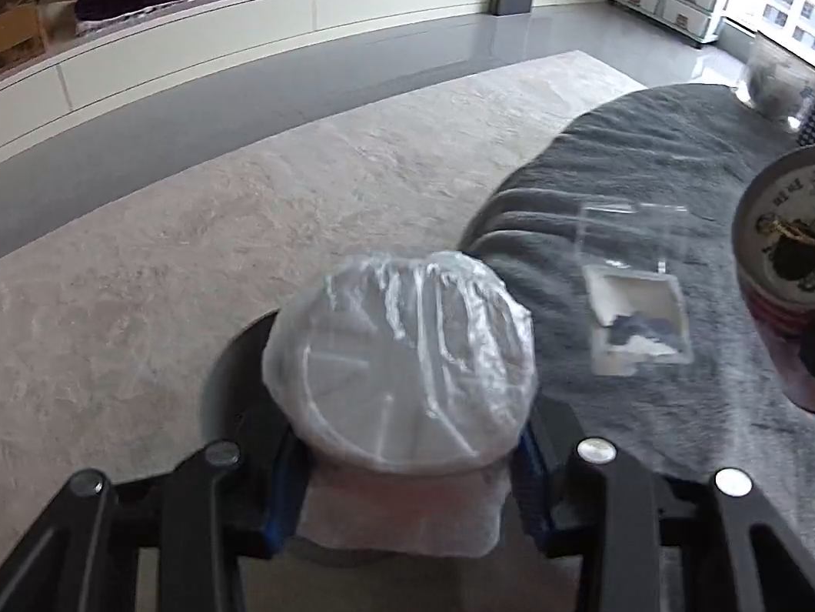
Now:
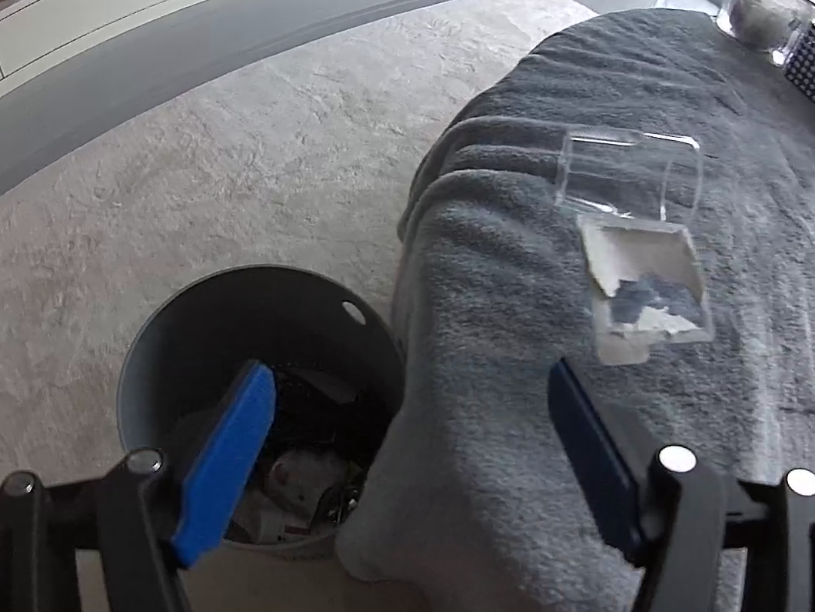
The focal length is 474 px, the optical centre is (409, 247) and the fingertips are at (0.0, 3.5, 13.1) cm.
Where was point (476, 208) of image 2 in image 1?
[510, 260]
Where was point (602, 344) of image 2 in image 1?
[596, 360]
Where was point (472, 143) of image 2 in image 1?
[509, 210]
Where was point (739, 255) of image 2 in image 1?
[726, 302]
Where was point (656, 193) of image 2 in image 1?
[657, 250]
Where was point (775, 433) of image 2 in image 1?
[747, 443]
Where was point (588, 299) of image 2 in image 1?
[589, 328]
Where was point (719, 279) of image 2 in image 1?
[705, 320]
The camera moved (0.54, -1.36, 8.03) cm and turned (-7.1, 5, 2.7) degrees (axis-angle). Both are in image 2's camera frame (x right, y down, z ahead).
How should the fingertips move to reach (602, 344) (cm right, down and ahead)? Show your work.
Match in image 1: (596, 360)
Lens distortion: significant, but it mostly cancels in the depth
Without the rotation = (596, 360) rotated by (7.1, -5, -2.7) degrees = (550, 290)
Parallax in y = 290 - 344 = -54 px
Pixels from centre = 290 - 247 = 43 px
Depth = (focal length * move down - pixels from centre * move ahead) / parallax = (474 * (-1.36) - 43 * 8.03) / (-54) = (-644.64 - 345.29) / (-54) = -989.93 / (-54) = 18.3 cm
Right of the camera ≈ 8.0 cm
Down from the camera ≈ 4.1 cm
Offset = (right, down, depth) - fingertips = (8.0, 4.1, 18.3) - (0.0, 3.5, 13.1) = (8.0, 0.6, 5.2) cm
Between the fingers? no
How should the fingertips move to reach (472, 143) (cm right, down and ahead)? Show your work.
Match in image 1: (509, 210)
Lens distortion: small
Without the rotation = (509, 210) rotated by (7.1, -5, -2.7) degrees = (465, 147)
Parallax in x = 465 - 472 = -7 px, too small to triangulate
Estimated depth ≈ 30.1 cm
Right of the camera = (x - centre x) * depth / focal length = (472 - 409) * 30.1 / 474 = 4.0 cm
Down from the camera = (y - centre y) * depth / focal length = (143 - 247) * 30.1 / 474 = -6.6 cm
Offset = (right, down, depth) - fingertips = (4.0, -6.6, 30.1) - (0.0, 3.5, 13.1) = (4.0, -10.1, 17.0) cm
Between the fingers? no
